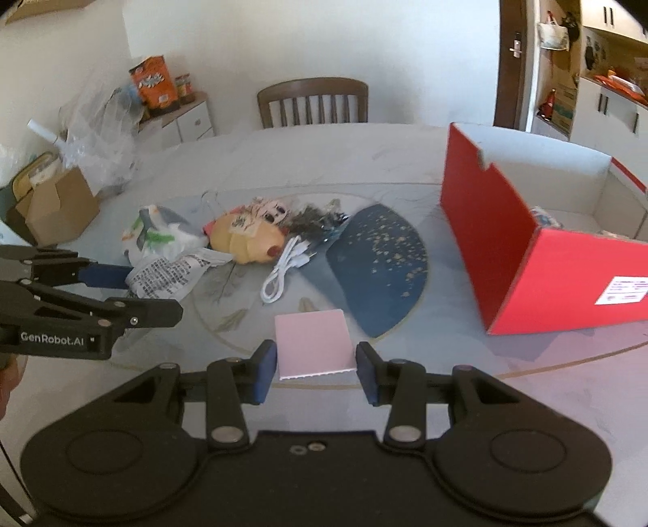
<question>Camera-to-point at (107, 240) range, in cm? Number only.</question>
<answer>38.8</answer>
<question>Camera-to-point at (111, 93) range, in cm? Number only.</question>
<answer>49.6</answer>
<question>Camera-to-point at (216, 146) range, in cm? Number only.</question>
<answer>59.6</answer>
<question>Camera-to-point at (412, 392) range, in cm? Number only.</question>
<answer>7.6</answer>
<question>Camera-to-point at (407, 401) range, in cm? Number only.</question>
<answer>7.2</answer>
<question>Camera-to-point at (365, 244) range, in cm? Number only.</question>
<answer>31.3</answer>
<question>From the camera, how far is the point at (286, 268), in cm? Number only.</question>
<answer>28.4</answer>
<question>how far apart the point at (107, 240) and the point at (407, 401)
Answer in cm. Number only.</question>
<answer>48.2</answer>
